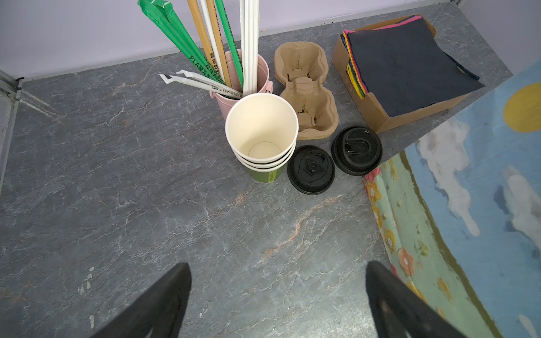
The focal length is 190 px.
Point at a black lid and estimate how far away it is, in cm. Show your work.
Location: (310, 166)
Edges: (299, 190), (323, 150)
Size in the image = √((323 - 299)² + (190 - 150)²) = 47 px
Real size ≈ 8.4 cm
Distance from the camera = focal length × real size / size in the image = 190 × 8.4 / 47 = 34.0 cm
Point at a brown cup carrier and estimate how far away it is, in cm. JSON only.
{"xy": [301, 67], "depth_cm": 42.9}
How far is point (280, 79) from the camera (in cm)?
37.4
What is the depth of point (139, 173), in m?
0.358
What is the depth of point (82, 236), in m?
0.322
